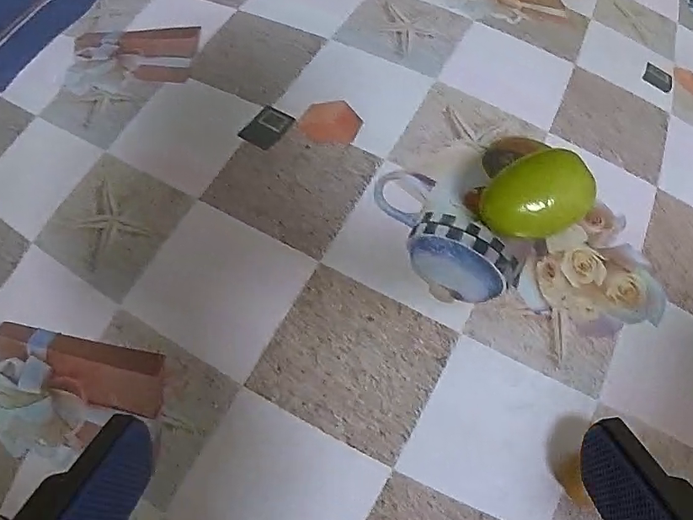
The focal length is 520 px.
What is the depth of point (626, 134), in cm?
25.7
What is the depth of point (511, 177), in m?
0.207
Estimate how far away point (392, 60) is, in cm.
27.2
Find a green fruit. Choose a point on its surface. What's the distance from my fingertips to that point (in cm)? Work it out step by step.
Where the fingertips would meet: pixel (360, 400), depth ~ 13.1 cm
Green fruit: pixel (537, 195), depth ~ 20.4 cm
Ahead = object depth - fingertip depth = 20.4 - 13.1 = 7.3 cm
Right of the fingertips ~ 7.3 cm
Down from the fingertips ~ -6.4 cm
Straight-line distance = sqrt(ahead**2 + right**2 + down**2) = sqrt(7.3**2 + 7.3**2 + (-6.4)**2) = 12.1 cm
